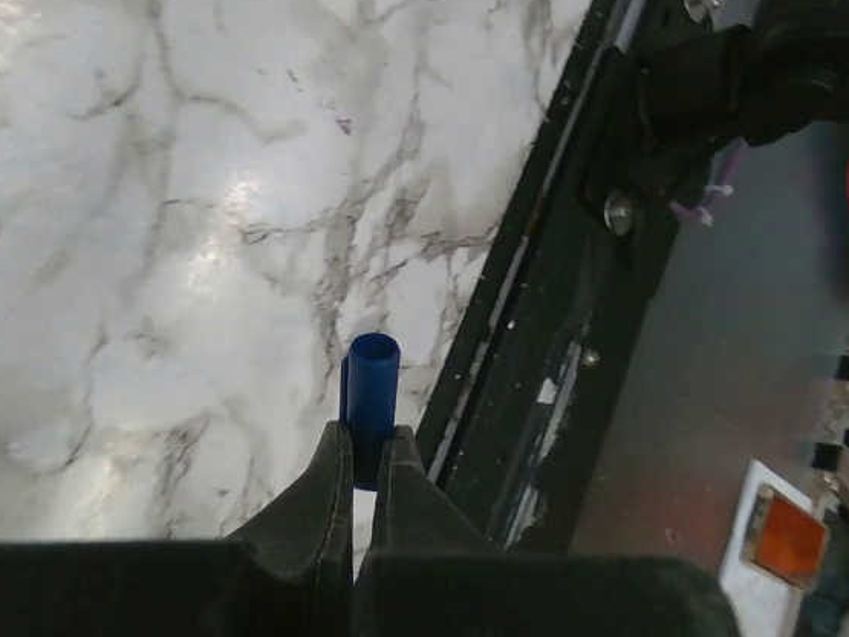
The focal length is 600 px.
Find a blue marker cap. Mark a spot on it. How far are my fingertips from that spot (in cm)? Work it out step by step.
Where the fingertips would meet: at (374, 440), depth ≈ 14.9 cm
Blue marker cap: at (370, 365), depth ≈ 12.3 cm
Forward = object depth − fingertip depth = 12.3 − 14.9 = -2.6 cm
Right of the fingertips ≈ 0.0 cm
Down from the fingertips ≈ -1.9 cm
Distance = √(forward² + right² + down²) = √((-2.6)² + 0.0² + (-1.9)²) = 3.2 cm
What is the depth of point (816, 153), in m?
0.591
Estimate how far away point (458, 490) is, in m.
0.340
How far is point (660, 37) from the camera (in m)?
0.411
